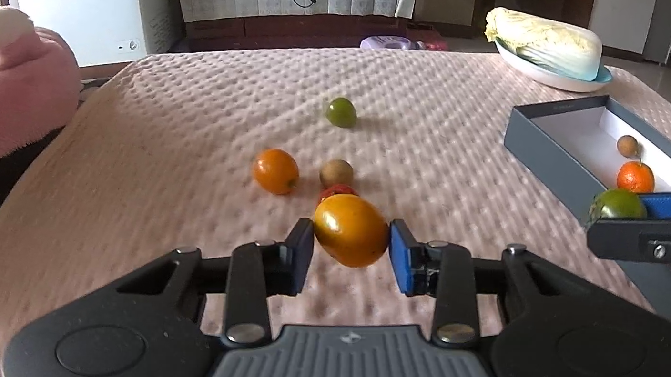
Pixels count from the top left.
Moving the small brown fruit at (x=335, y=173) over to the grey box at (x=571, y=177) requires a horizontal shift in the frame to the right.
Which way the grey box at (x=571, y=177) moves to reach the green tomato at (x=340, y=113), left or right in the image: left.
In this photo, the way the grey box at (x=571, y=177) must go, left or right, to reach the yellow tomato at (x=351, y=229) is left.
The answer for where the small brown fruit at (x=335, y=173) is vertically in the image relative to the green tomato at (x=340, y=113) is down.
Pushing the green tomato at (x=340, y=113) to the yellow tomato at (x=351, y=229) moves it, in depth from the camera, closer
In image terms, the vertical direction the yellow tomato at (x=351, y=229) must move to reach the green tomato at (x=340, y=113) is up.
